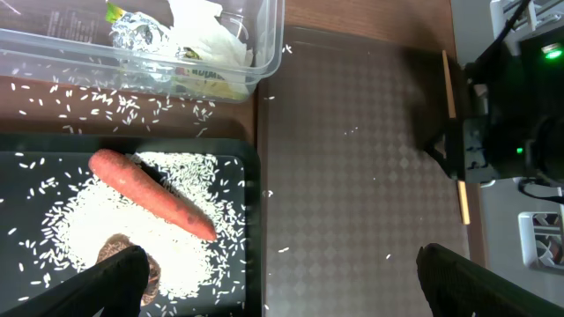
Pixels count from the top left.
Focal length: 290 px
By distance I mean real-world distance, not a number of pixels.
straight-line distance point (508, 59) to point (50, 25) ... 443 mm.
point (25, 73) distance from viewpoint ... 264 mm.
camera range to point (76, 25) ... 289 mm.
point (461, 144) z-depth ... 281 mm.
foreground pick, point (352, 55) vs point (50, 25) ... Point (50, 25).
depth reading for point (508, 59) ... 260 mm.
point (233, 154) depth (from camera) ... 305 mm.
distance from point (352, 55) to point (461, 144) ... 176 mm.
